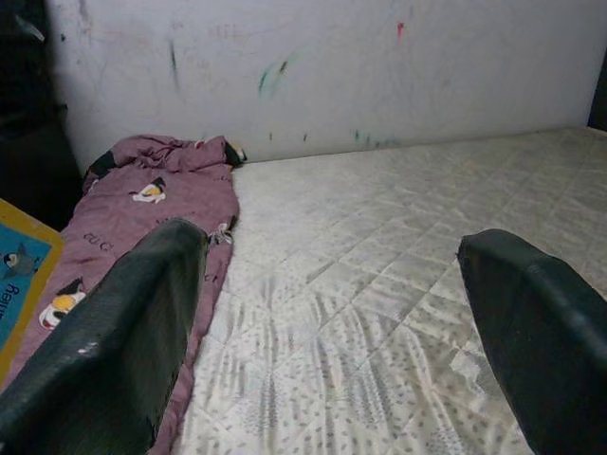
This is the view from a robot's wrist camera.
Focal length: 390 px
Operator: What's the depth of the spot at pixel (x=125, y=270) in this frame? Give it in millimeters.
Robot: The depth is 70 millimeters.
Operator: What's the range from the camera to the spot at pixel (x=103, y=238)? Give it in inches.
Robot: It's about 35.1 inches away.
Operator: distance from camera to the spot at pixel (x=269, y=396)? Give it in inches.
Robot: 20.2 inches, roughly.
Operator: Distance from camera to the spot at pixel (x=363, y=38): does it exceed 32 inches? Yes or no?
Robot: Yes
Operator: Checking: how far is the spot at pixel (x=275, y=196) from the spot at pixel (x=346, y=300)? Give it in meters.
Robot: About 0.486 meters apart.
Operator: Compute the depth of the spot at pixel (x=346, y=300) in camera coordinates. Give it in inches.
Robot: The depth is 26.4 inches.
